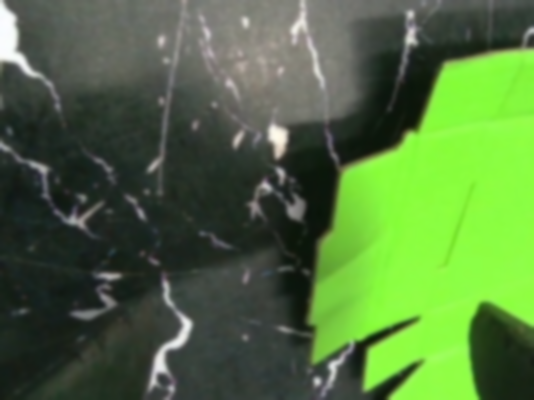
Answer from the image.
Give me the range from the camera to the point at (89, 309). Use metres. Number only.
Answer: 0.150
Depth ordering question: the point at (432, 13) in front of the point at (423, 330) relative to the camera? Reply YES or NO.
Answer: YES.
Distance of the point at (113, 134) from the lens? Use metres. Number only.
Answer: 0.134
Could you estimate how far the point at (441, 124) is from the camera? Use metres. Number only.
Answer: 0.157
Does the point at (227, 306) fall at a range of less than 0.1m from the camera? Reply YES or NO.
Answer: NO.
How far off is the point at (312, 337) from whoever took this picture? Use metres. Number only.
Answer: 0.189
